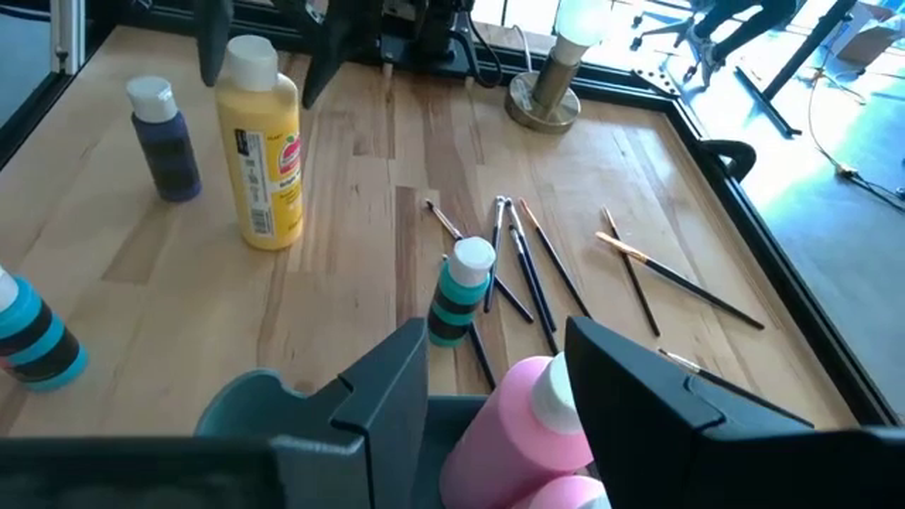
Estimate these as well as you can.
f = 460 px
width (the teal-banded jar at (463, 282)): 1.2 inches
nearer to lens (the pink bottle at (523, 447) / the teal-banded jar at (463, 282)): The pink bottle
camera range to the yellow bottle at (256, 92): 11.4 inches
